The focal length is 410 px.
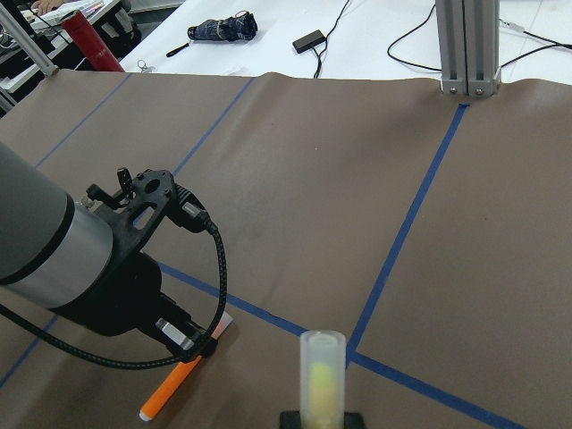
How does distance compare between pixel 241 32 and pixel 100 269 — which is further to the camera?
pixel 241 32

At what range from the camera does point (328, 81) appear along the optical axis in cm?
68.5

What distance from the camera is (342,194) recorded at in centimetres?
52.1

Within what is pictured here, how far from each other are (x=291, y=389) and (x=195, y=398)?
0.106 m

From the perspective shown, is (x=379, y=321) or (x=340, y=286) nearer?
(x=379, y=321)

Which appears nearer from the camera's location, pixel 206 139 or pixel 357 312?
pixel 357 312

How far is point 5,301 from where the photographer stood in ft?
2.096

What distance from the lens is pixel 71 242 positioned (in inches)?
10.88

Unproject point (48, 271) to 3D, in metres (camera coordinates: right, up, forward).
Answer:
(-0.156, -0.038, 0.270)

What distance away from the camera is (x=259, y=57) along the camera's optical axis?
1048mm

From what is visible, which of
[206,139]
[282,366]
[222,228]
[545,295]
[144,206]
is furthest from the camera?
[206,139]

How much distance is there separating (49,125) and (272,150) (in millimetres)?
678

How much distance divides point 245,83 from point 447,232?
1.646ft

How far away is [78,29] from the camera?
1.094 m

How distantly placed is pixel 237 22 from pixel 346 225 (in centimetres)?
84.0

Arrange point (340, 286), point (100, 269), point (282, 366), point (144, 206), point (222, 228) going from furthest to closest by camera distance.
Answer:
point (222, 228) → point (340, 286) → point (282, 366) → point (144, 206) → point (100, 269)

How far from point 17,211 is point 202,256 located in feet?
0.997

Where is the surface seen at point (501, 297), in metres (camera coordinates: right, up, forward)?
(0.196, -0.077, 0.375)

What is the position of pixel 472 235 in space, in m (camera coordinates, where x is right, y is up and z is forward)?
(0.191, -0.023, 0.423)

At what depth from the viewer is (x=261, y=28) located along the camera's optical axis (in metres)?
1.153

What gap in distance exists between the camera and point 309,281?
46.0 cm

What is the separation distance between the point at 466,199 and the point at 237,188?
31.0 cm

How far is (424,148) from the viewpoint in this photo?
1.697ft
